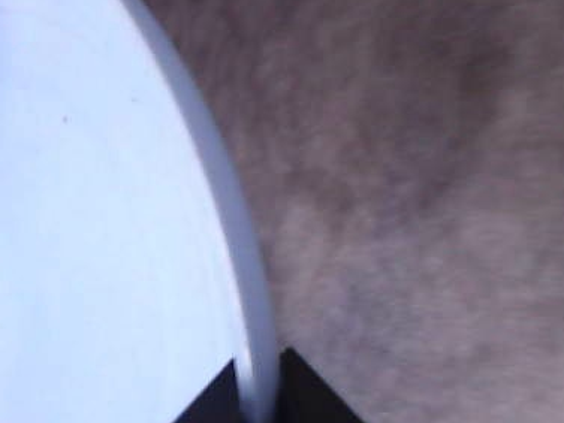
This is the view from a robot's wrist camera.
### Roughly how far is the spot at pixel <193, 124> from the spot at pixel <365, 299> in the actual scene?
5.1 inches.

### Could you work out the distance between the spot at pixel <86, 157> and the spot at pixel <371, 207>?
3.6 inches.

### What's the range from the camera to the spot at pixel <193, 124>?
3.7 inches.

### Camera-wise, the spot at pixel <86, 157> or the spot at pixel <515, 386>, which is closer?
The spot at pixel <86, 157>.

### the camera and the spot at pixel <371, 207> more than 6 inches apart? (Y/N)
Y.

